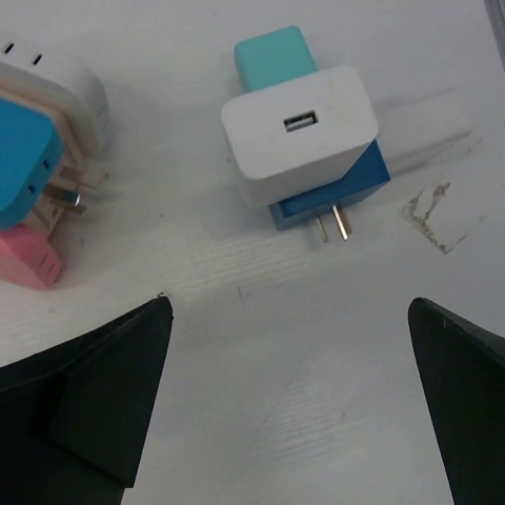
If the camera photo were rotated 180 degrees, which side of the white plug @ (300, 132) would the blue socket block @ (5, 146) appear on: left or right?
A) left
B) right
=> B
In the image, which direction should the blue socket block @ (5, 146) be nudged to increase its distance from the white plug, right or left?
A) left
B) right
=> A
Suppose the lens is sharp at the distance of the white plug. Is the teal block @ (271, 58) blurry from being behind the focus or in front of the focus?
A) in front of the focus
B) behind the focus
=> B
